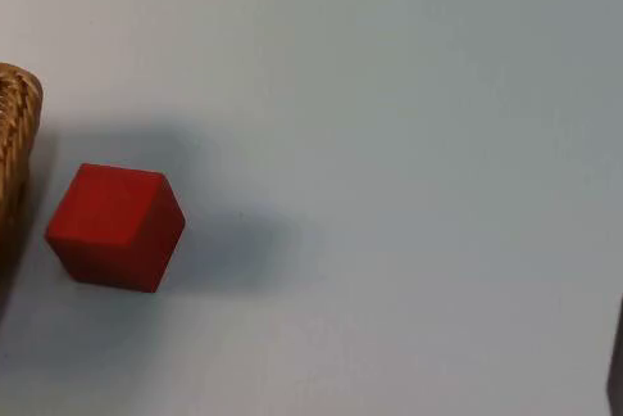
Q1. To pick up the cube, how wide is it across in inches? Number only.
A1. 2.7

